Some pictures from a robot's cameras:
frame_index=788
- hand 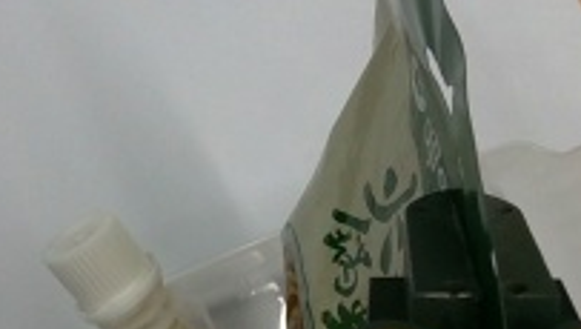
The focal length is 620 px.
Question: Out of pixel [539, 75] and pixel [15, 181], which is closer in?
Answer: It's pixel [15, 181].

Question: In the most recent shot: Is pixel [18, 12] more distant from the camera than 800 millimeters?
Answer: no

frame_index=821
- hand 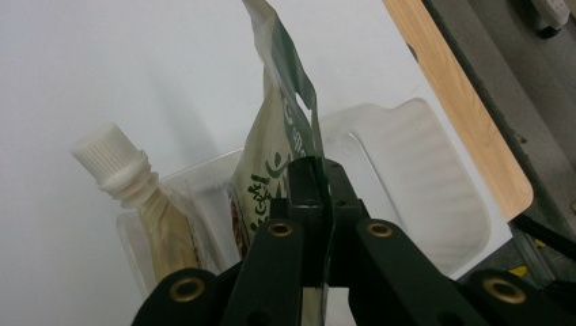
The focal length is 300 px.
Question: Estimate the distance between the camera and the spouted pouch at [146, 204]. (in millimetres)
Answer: 110 millimeters.

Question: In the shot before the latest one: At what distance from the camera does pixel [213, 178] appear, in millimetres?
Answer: 319 millimeters, roughly.

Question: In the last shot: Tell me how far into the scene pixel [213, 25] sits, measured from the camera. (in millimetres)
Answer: The camera is 306 millimeters from pixel [213, 25].

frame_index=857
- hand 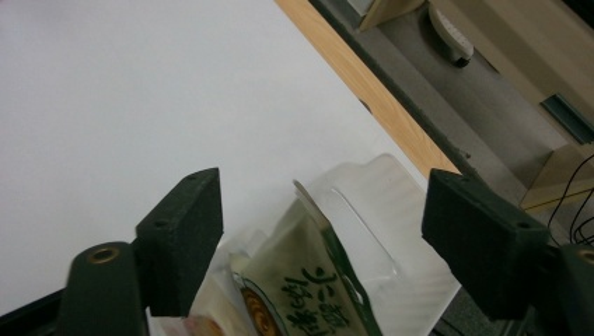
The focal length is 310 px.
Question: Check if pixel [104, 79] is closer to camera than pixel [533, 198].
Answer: yes

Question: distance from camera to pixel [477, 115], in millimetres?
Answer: Close to 1548 millimeters.

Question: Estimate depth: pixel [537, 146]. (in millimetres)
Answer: It's about 1608 millimeters away.

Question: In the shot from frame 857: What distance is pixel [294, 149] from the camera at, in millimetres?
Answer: Somewhere near 364 millimeters.

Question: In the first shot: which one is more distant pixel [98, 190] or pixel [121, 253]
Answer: Pixel [98, 190] is further away.

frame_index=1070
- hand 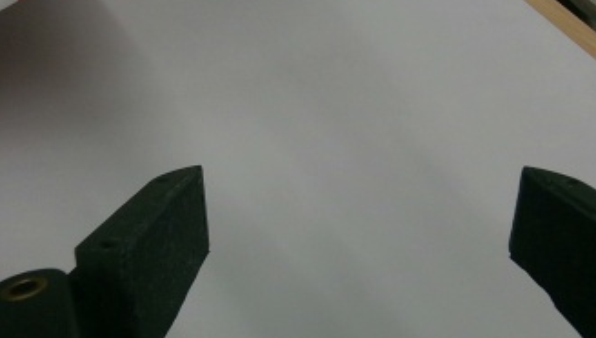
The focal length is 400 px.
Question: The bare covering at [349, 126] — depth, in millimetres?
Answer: Depth: 225 millimeters.

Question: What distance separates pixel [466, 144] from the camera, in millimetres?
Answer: That's 238 millimeters.

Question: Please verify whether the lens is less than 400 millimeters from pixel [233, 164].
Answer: yes

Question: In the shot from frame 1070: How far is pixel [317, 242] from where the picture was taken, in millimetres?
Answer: About 187 millimeters.

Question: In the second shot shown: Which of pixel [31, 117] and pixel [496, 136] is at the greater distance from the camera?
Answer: Probably pixel [496, 136].

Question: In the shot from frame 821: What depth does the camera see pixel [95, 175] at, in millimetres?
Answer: Around 100 millimeters.

